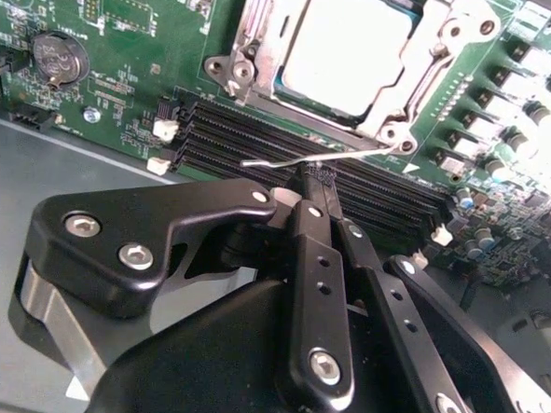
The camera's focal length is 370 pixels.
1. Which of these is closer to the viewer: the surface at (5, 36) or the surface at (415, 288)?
the surface at (415, 288)
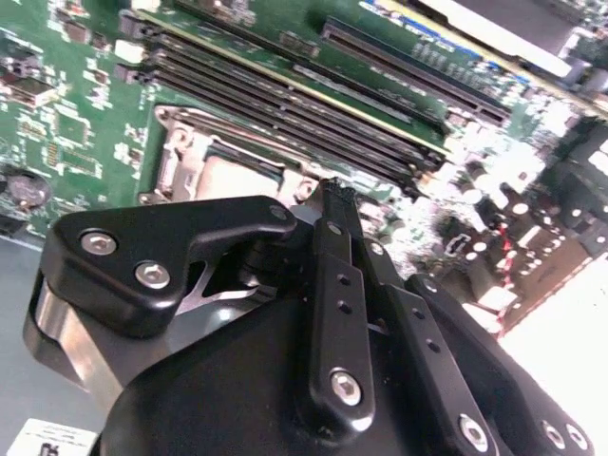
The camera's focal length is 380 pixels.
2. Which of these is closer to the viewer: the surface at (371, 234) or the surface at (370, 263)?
the surface at (370, 263)
